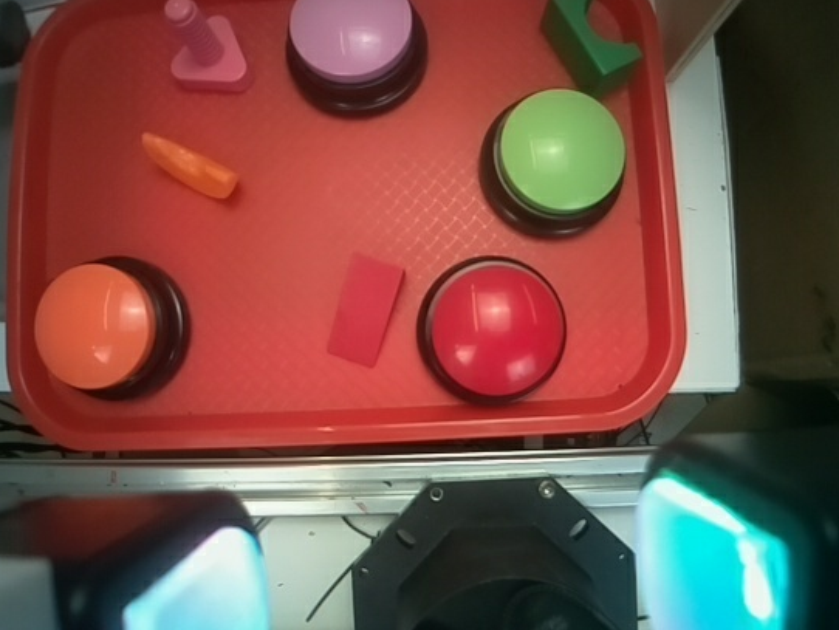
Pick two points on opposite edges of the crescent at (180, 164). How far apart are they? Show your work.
Actual size ≈ 5.9 cm
Edges: (142, 145), (232, 190)
Apparent size = √((232 - 142)² + (190 - 145)²) = 101 px
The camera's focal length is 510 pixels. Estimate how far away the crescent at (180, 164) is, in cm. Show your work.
Depth = focal length × actual size / apparent size = 510 × 5.9 / 101 = 29.8 cm
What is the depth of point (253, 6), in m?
0.316
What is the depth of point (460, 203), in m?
0.313
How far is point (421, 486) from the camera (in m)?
0.294
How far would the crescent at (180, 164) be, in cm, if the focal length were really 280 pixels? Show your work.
Depth = focal length × actual size / apparent size = 280 × 5.9 / 101 = 16.4 cm
